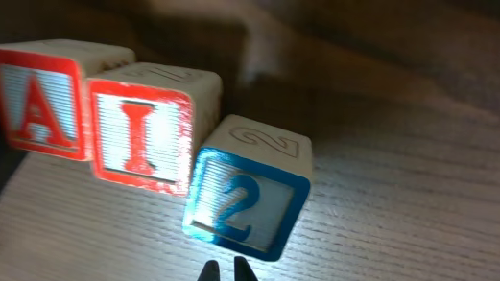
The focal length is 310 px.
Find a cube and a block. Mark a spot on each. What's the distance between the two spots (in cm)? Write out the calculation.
Cube: at (154, 100), depth ≈ 7.6 cm
Block: at (250, 185), depth ≈ 8.0 cm
Offset in the image plane ≈ 3.2 cm
Depth offset = 8.0 − 7.6 = 0.4 cm
Total distance = √(offset in the image plane² + depth offset²) = √(3.2² + 0.4²) = 3.2 cm
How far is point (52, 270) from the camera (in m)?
0.17
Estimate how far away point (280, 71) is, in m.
0.10
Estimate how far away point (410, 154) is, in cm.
9.6
